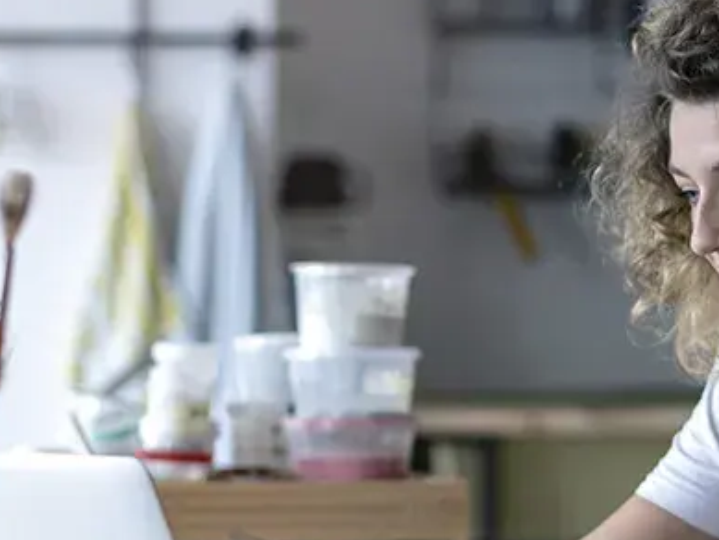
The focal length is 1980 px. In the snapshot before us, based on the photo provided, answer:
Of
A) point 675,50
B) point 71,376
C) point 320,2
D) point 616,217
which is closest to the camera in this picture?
point 675,50

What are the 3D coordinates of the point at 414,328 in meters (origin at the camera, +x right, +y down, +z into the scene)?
(0.14, 0.15, 4.96)

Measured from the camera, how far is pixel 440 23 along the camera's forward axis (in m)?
4.95

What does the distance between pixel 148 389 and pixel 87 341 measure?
1.54m

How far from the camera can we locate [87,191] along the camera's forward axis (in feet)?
13.8

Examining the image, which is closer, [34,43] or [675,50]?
[675,50]

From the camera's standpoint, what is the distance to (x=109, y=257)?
4.10 m

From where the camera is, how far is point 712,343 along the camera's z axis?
187cm

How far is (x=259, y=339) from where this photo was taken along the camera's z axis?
2.64 m

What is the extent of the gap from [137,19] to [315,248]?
0.89 m

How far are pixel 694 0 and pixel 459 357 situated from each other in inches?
131

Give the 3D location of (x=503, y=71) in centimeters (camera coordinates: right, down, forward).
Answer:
(36, -50, 502)

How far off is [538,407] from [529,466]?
0.45 ft

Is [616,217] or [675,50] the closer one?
[675,50]

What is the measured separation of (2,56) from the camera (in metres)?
4.24

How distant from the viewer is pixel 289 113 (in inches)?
195

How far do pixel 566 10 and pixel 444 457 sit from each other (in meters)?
1.30

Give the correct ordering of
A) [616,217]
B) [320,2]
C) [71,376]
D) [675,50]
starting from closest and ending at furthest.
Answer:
1. [675,50]
2. [616,217]
3. [71,376]
4. [320,2]

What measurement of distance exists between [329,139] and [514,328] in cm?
66

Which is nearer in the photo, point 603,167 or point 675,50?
point 675,50

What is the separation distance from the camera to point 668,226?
193 centimetres

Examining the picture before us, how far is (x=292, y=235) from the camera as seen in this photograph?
488 cm

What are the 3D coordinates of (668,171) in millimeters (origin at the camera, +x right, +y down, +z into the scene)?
(296, -95, 1904)
